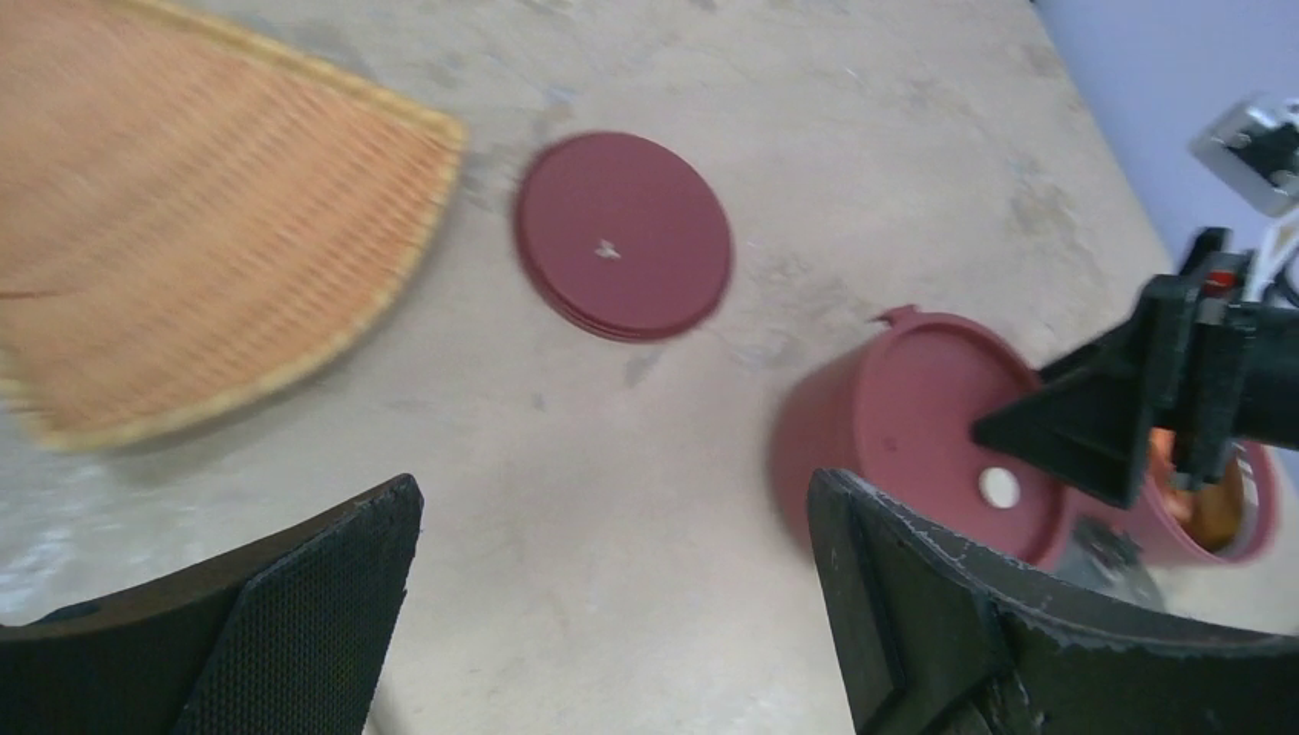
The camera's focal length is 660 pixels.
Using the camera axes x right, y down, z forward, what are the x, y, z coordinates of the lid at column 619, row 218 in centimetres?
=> (-2.4, -9.4, 41.0)
